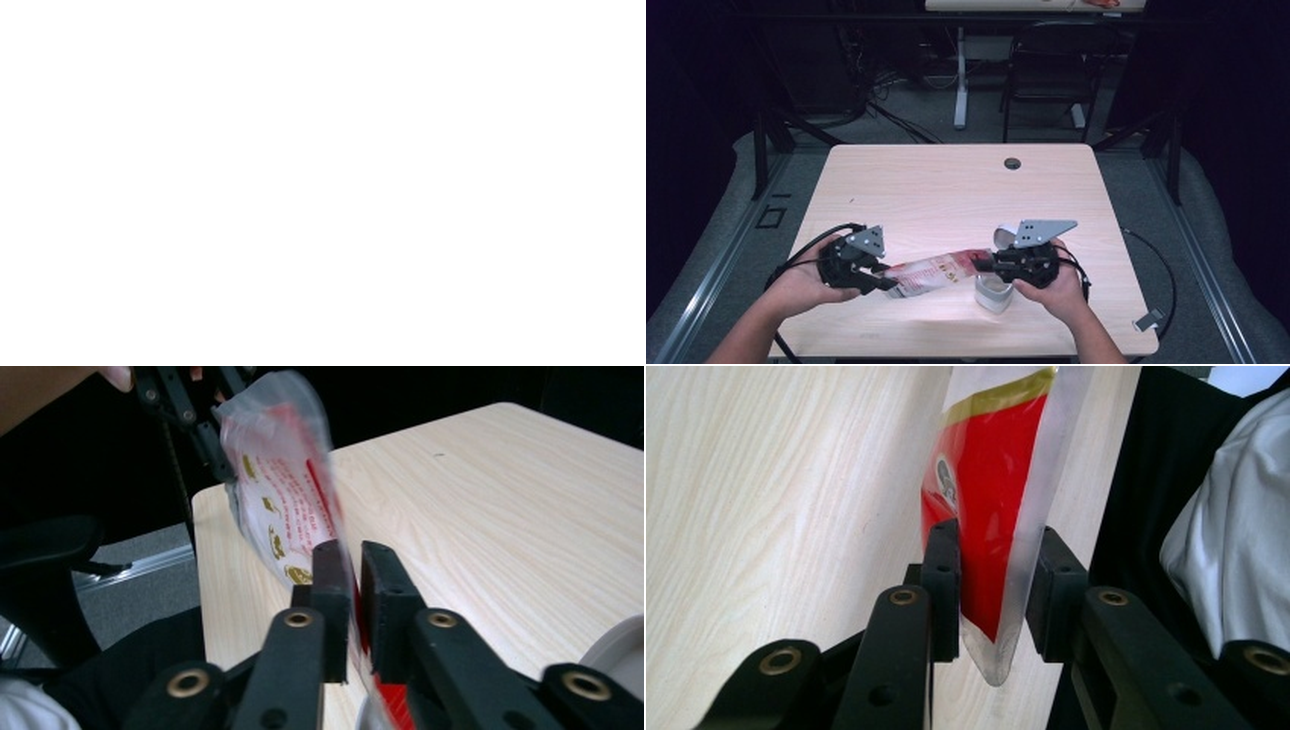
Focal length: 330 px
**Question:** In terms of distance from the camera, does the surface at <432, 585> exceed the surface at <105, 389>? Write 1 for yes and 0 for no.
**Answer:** 0

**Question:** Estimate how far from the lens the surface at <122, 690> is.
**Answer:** 35.5 cm.

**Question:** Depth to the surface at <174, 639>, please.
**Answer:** 40.4 cm.

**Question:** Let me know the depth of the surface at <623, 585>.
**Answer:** 29.5 cm.

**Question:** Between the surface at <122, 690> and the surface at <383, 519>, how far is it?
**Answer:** 35.3 cm.

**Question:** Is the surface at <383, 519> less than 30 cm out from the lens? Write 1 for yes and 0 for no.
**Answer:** 0

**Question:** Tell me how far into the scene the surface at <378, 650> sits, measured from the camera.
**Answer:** 7.8 cm.

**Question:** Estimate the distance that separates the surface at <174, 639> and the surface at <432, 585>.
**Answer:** 30.9 cm.

